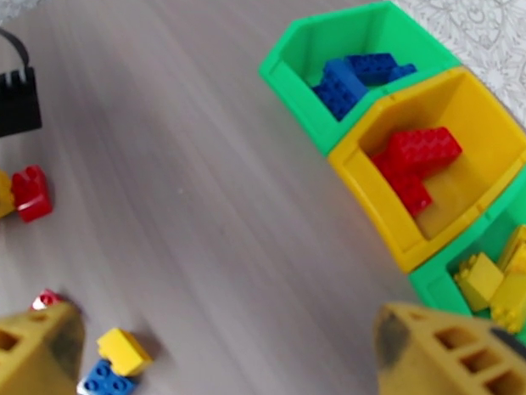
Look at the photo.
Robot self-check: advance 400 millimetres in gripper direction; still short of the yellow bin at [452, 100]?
no

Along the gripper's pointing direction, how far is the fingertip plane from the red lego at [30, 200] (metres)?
0.176 metres

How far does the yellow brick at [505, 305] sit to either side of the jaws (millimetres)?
right: 217 millimetres

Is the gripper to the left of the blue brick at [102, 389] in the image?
no

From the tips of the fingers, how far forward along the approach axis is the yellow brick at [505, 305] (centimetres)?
5.8 centimetres

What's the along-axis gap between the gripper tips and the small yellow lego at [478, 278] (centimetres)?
9.1 centimetres

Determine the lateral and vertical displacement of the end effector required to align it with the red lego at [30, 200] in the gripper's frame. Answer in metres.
left: 0.186 metres, down: 0.083 metres

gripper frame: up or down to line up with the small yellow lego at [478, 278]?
down

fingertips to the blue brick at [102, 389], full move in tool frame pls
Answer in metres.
left: 0.095 metres, down: 0.156 metres, forward: 0.041 metres

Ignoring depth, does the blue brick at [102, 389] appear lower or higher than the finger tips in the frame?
lower

